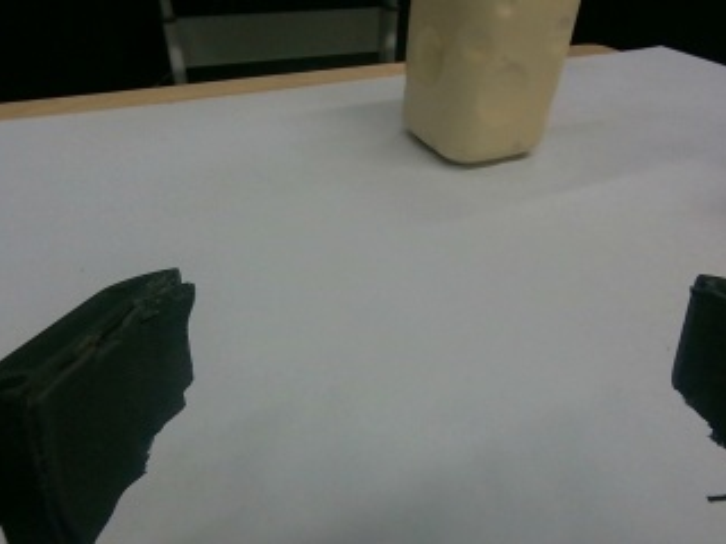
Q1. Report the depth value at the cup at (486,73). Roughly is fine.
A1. approximately 283 millimeters

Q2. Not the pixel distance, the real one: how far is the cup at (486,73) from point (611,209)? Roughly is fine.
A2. approximately 111 millimeters

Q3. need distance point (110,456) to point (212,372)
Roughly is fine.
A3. approximately 124 millimeters

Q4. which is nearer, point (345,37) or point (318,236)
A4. point (318,236)

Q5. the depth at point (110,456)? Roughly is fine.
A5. approximately 67 millimeters

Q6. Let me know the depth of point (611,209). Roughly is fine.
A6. approximately 292 millimeters

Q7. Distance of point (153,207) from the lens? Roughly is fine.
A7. approximately 275 millimeters

